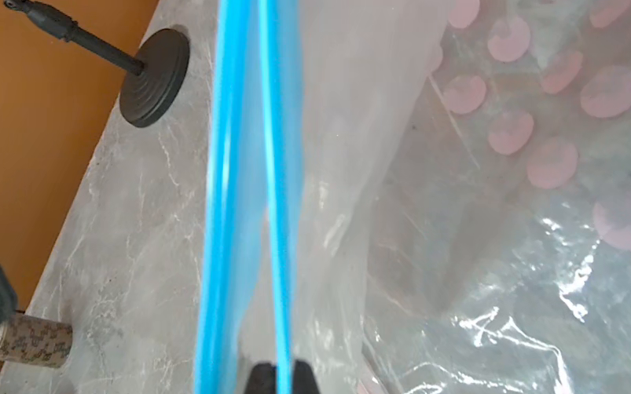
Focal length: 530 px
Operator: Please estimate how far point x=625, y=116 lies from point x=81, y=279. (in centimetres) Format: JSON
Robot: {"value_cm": 52.4}
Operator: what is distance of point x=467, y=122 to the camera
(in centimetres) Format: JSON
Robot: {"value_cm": 32.6}
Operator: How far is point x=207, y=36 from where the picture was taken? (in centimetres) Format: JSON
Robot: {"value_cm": 55.7}
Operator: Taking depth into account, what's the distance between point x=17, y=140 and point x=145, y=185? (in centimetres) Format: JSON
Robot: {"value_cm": 19.9}
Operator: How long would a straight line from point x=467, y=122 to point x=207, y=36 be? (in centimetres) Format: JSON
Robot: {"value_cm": 33.6}
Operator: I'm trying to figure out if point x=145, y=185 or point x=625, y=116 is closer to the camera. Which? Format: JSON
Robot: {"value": "point x=625, y=116"}
